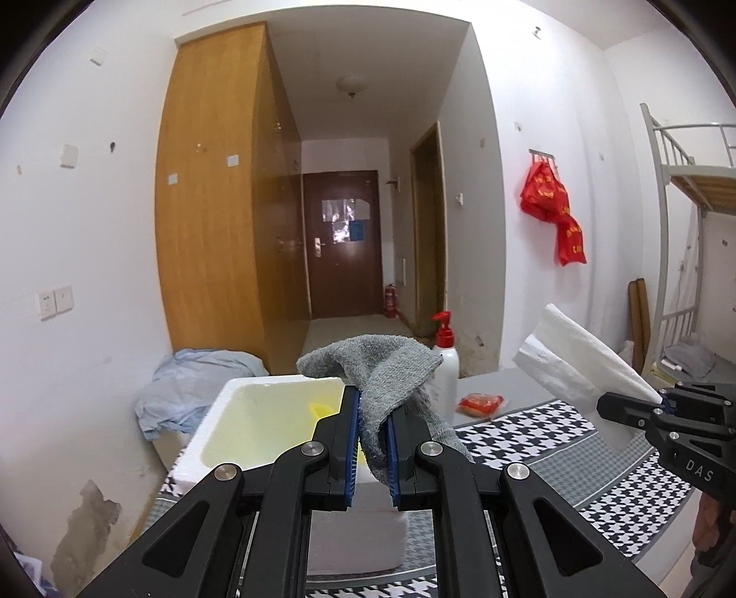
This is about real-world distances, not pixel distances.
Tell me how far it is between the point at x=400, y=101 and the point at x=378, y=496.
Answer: approx. 3.176 metres
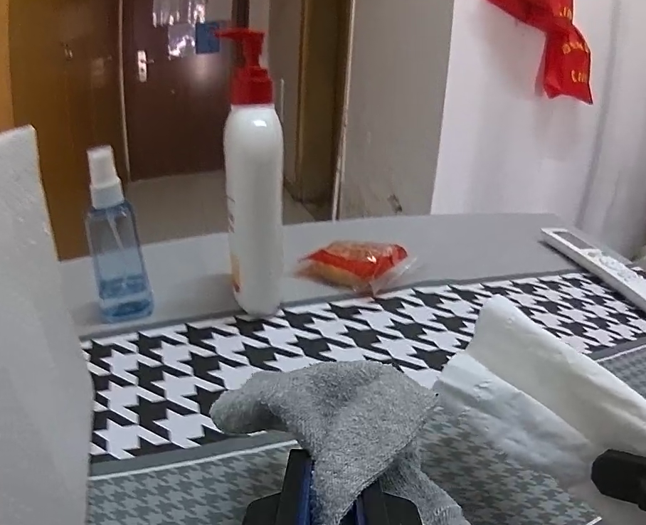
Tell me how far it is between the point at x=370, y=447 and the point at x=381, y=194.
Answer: approx. 1.711 metres
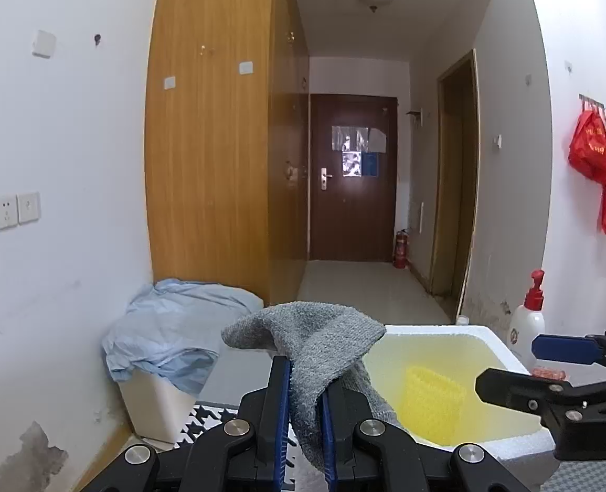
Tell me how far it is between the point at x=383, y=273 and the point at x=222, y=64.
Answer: approx. 2.782 metres
